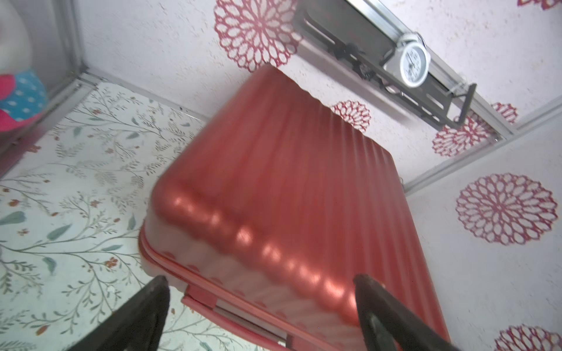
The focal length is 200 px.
Input: At what distance from the camera does the point at (174, 227) appear? Round it.
Output: roughly 7 inches
Input: What's the depth of the point at (70, 35) in this frame? Round it.
Output: roughly 18 inches
Input: is the point at (483, 13) behind the point at (313, 132) depth-wise
Reply YES or NO.
Output: YES
Input: hey which is further back, the point at (454, 101) or the point at (82, 217)
Output: the point at (454, 101)
